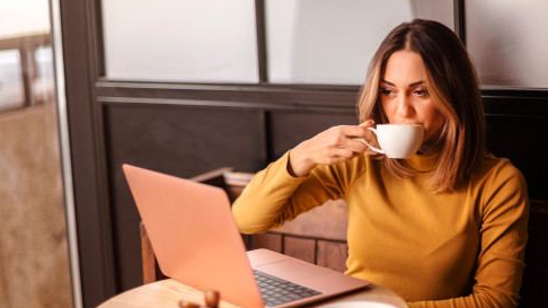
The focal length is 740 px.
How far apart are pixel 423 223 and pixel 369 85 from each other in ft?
1.09

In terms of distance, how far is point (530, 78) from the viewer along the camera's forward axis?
6.16ft

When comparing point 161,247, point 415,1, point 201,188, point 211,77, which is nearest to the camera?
point 201,188

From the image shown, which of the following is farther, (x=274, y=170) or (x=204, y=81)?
(x=204, y=81)

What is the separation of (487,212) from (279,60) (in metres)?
0.88

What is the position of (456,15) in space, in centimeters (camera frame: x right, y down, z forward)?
(48, -36, 192)

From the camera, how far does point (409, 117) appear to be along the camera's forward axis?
5.26 ft

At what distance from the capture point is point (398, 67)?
162 centimetres

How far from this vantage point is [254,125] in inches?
90.9

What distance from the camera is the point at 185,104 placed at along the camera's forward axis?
2.40 m

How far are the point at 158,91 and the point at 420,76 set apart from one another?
1.09m

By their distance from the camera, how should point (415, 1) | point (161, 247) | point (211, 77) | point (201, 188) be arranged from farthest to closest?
point (211, 77)
point (415, 1)
point (161, 247)
point (201, 188)

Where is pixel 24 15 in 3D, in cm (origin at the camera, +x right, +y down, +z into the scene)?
(-94, -52, 277)

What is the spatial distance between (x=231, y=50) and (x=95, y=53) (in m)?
0.53

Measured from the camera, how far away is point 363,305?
4.10 feet

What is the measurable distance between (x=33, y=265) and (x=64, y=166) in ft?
1.89

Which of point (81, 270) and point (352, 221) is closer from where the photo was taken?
point (352, 221)

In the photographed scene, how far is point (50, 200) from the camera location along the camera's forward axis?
3090 mm

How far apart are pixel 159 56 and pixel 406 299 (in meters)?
1.23

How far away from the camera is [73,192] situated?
2.68 metres

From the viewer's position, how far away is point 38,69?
9.35ft

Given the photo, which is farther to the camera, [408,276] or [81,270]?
[81,270]

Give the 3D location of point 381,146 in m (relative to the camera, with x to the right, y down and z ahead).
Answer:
(0.22, -0.02, 1.51)
